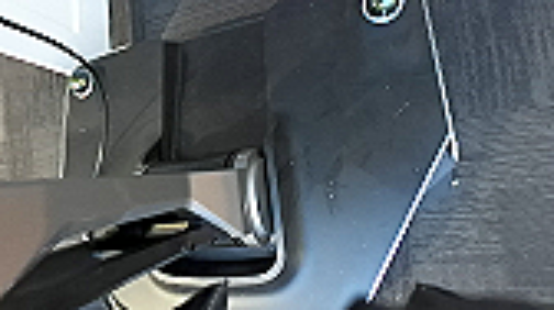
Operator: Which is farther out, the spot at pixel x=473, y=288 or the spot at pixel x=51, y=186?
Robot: spot at pixel x=473, y=288
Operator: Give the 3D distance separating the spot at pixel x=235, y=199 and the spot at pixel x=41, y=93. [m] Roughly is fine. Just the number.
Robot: 1.00
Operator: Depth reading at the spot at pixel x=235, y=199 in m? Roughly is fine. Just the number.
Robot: 0.32
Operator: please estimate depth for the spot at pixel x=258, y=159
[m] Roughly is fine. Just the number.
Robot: 0.37
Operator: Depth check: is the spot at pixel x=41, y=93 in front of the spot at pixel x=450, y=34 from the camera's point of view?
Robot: No.
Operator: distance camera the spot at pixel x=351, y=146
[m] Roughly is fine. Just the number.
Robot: 0.39
